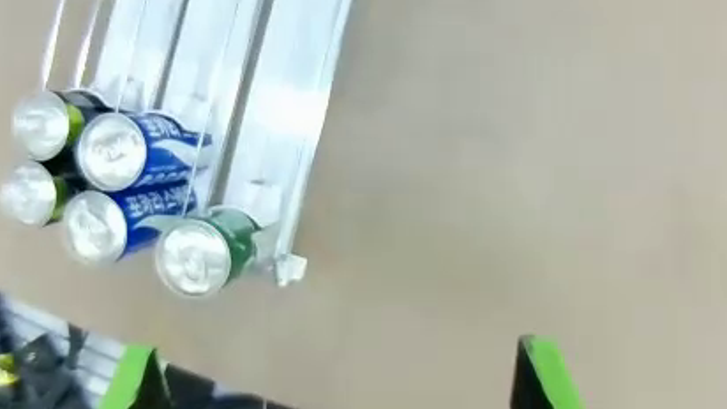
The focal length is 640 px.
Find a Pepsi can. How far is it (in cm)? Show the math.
Location: (108, 226)
Endpoints: (127, 193), (131, 253)
Size in the image = √((131 − 127)² + (253 − 193)²) = 60 px
Actual size ≈ 4.1 cm
Depth = focal length × actual size ÷ size in the image = 640 × 4.1 ÷ 60 = 43.7 cm
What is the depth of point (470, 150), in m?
0.51
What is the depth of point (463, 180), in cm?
51.4
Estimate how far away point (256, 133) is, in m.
0.53
